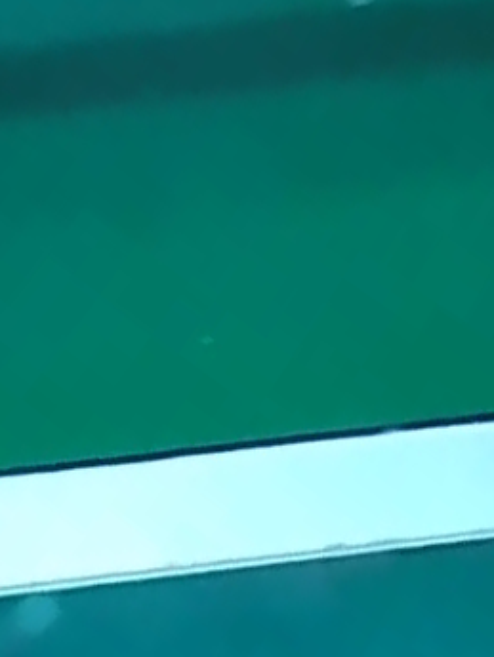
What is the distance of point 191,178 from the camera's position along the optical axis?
535mm

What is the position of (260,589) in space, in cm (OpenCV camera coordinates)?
(0.5, 8.7, 42.9)

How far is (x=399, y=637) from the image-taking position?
1.376ft

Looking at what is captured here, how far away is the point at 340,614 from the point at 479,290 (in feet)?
0.51

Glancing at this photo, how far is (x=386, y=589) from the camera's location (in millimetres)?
424

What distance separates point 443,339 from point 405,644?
14.2 cm

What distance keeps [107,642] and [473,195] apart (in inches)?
8.87

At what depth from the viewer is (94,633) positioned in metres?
0.43

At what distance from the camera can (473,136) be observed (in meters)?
0.50

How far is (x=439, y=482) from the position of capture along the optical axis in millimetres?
434

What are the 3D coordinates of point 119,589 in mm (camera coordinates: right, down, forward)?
(-42, 87, 432)

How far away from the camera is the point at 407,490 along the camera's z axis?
436 mm

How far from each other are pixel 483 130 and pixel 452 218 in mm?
39

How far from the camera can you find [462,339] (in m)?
0.52

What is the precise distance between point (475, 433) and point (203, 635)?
11.6 centimetres

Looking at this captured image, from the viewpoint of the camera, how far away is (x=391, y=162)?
1.640 feet

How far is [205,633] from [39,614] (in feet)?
0.18

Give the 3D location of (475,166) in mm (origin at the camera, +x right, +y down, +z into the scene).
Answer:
(96, -68, 501)
